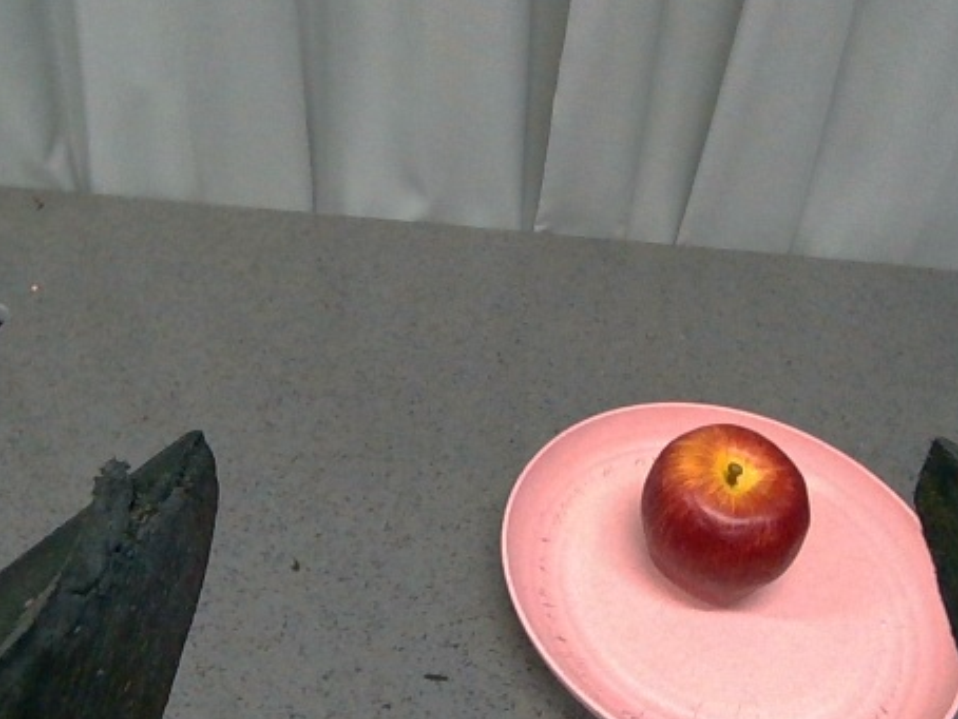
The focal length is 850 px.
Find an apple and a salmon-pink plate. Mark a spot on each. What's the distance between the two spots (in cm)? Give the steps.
Apple: at (724, 496), depth ≈ 39.4 cm
Salmon-pink plate: at (813, 686), depth ≈ 38.7 cm
Gap in the image plane ≈ 9.5 cm
Depth gap = 39.4 − 38.7 = 0.7 cm
Straight-line distance = √(gap in the image plane² + depth gap²) = √(9.5² + 0.7²) = 9.5 cm
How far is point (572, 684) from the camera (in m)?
0.357
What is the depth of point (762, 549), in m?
0.385
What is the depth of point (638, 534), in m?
0.453
